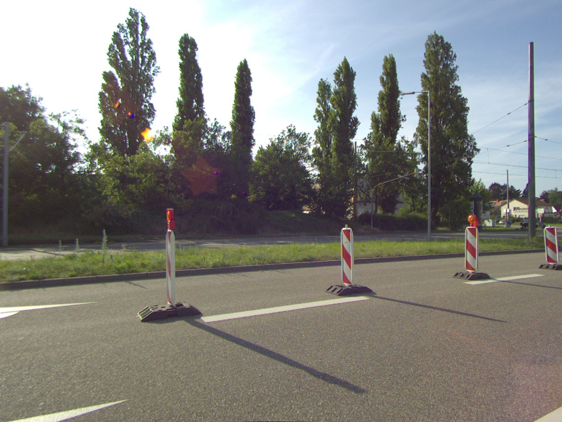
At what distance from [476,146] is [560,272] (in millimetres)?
52655

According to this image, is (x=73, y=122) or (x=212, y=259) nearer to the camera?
(x=212, y=259)

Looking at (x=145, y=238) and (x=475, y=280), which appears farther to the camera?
(x=145, y=238)

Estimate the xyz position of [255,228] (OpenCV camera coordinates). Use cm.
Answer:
(-210, 144, 2891)

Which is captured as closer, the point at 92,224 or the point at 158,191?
the point at 92,224

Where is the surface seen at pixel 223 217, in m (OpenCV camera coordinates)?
(-4.88, 0.56, 29.18)

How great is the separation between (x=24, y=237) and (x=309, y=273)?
24.7m

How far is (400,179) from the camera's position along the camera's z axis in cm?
3756

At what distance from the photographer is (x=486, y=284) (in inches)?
295

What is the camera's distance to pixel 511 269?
9.22 m

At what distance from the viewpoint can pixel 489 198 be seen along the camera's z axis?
77.9 meters

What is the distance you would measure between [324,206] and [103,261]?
2870cm

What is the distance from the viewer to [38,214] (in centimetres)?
2741

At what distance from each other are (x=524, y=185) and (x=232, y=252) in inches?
696

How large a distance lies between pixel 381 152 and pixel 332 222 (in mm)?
9119

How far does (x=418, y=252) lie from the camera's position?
469 inches

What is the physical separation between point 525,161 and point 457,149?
123ft

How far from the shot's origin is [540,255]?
12.5 meters

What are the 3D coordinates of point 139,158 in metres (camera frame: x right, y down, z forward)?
(-12.63, -4.48, 30.71)

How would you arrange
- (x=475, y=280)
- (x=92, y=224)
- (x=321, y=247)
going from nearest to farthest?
1. (x=475, y=280)
2. (x=321, y=247)
3. (x=92, y=224)

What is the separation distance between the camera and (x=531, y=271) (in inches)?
355

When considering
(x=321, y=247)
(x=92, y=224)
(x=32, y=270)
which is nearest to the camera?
(x=32, y=270)

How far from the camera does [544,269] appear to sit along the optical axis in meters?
9.62
